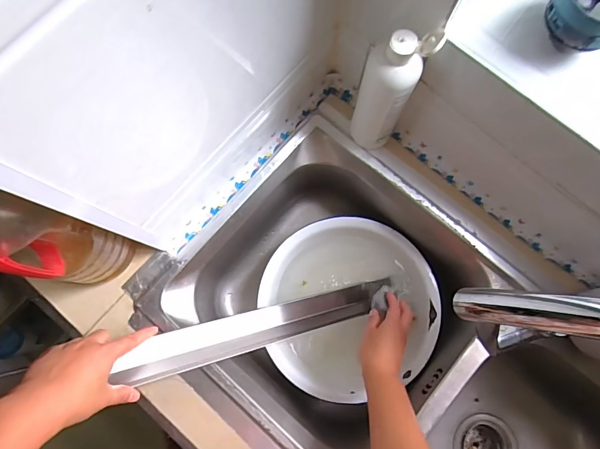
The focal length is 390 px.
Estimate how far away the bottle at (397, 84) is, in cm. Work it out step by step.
Opposite edges: (439, 27), (367, 149)
True size ≈ 18.3 cm
Apparent size = √((439 - 367)² + (149 - 27)²) = 142 px
Depth = focal length × true size / apparent size = 390 × 18.3 / 142 = 50.3 cm
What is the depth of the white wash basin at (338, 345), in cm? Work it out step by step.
Opposite edges: (348, 216), (348, 403)
True size ≈ 32.4 cm
Apparent size = 403 - 216 = 187 px
Depth = focal length × true size / apparent size = 390 × 32.4 / 187 = 67.6 cm
